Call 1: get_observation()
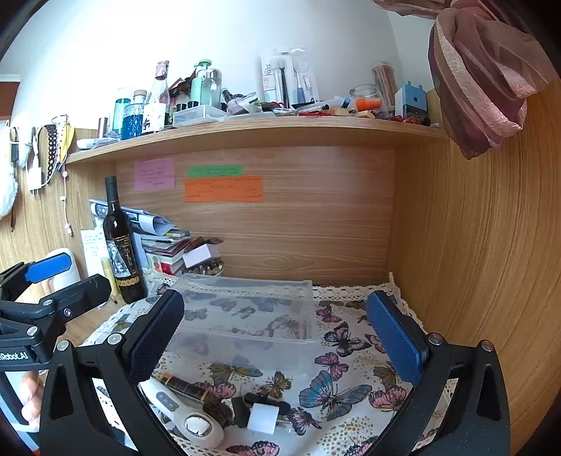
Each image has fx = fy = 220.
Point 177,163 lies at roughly 50.1 centimetres from the camera.
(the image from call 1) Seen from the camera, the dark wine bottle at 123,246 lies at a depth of 37.9 centimetres.
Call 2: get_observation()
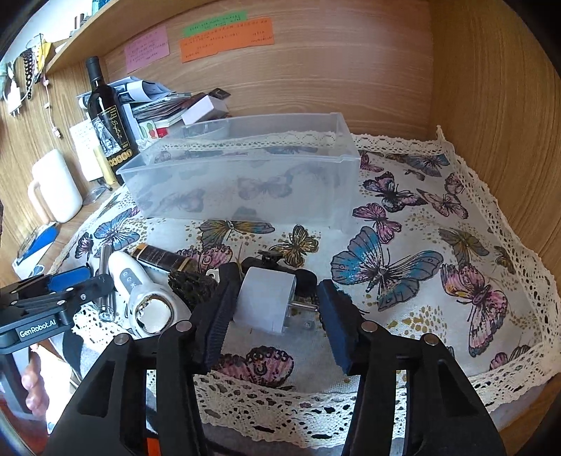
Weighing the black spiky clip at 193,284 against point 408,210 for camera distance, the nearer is the black spiky clip at 193,284.
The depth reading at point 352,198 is 17.2 centimetres.
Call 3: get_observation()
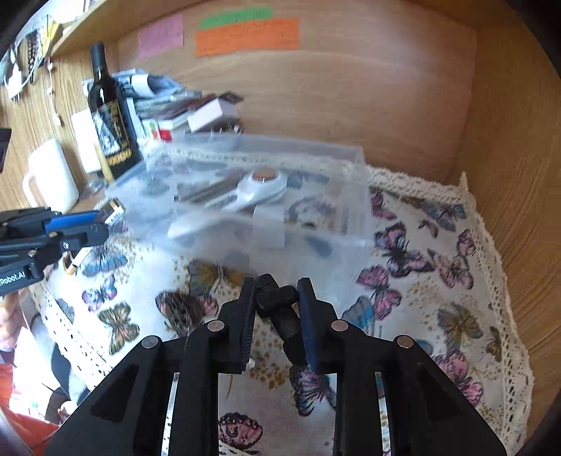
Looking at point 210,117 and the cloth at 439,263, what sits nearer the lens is the cloth at 439,263.
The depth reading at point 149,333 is 15.0 centimetres.
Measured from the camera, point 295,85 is 31.6 centimetres away.
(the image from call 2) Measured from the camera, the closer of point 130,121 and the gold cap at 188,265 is the gold cap at 188,265.
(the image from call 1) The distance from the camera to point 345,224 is 49.6 centimetres.
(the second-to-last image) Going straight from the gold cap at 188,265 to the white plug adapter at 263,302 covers 8.9 centimetres.
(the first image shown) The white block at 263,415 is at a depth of 16.9 centimetres.
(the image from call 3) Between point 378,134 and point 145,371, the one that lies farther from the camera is point 378,134.
